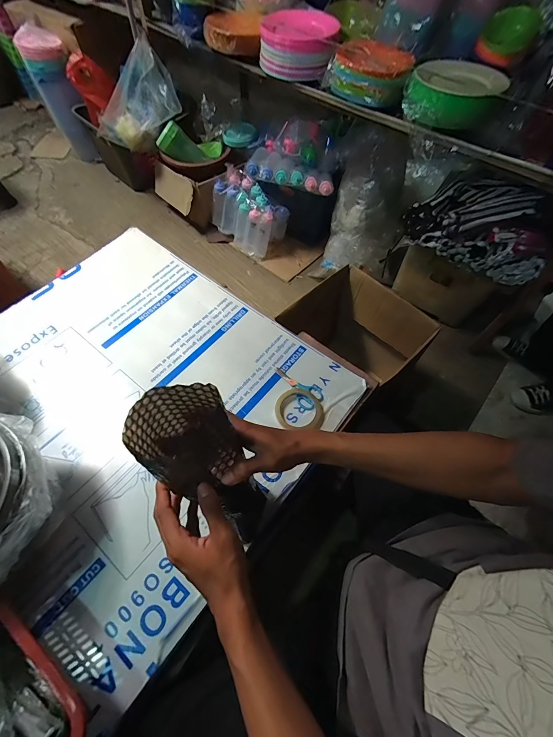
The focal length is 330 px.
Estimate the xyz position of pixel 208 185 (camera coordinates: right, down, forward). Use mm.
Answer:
(-302, -808, 1455)

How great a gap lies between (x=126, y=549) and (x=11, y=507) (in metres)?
0.193

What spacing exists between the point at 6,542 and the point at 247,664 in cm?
35.3

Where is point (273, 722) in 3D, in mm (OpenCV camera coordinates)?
(-3, 312, 290)

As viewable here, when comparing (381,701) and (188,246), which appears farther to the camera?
(188,246)

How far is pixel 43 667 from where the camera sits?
16.53 inches

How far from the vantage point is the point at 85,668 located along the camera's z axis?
47.8cm

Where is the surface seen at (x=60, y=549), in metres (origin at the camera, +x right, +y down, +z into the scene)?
(-0.369, 0.310, 0.562)

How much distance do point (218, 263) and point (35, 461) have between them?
1246 millimetres

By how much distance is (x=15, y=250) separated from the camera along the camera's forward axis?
1514 millimetres

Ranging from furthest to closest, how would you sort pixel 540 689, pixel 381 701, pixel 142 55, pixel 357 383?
pixel 142 55, pixel 357 383, pixel 381 701, pixel 540 689

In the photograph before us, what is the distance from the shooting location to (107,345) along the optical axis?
31.22 inches

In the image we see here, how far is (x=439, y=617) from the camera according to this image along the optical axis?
0.347m

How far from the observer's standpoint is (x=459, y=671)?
1.022 feet

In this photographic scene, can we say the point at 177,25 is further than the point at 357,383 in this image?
Yes

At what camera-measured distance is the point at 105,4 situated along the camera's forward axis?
4.050ft

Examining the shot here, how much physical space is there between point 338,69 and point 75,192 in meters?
1.473

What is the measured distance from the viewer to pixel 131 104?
1.369m

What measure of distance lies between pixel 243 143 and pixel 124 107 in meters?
0.508

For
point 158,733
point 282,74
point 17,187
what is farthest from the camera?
point 17,187

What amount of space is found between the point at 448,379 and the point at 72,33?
2.191 metres

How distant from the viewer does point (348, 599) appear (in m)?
0.421

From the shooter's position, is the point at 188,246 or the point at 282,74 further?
the point at 188,246
